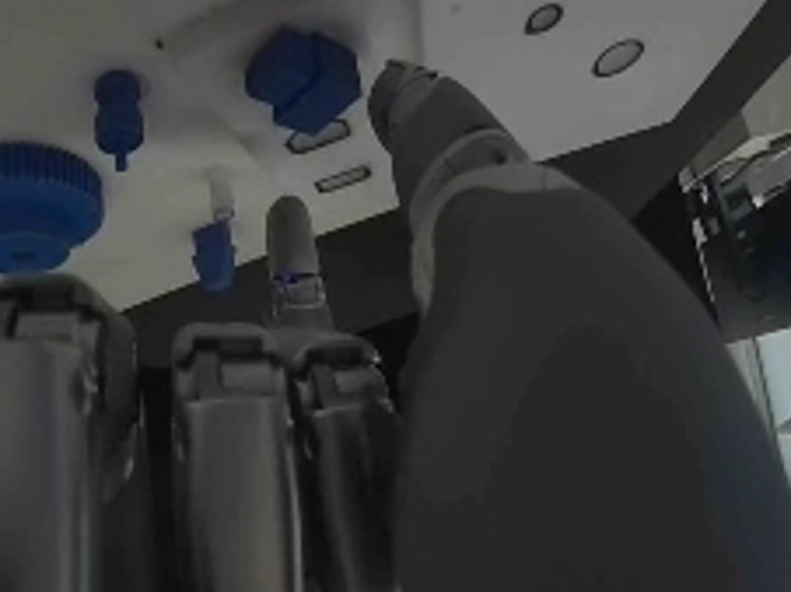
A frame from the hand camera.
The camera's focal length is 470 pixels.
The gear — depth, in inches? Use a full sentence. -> In this image, the depth of the gear is roughly 4.7 in.
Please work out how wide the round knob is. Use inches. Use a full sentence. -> The true width of the round knob is 1.1 in.
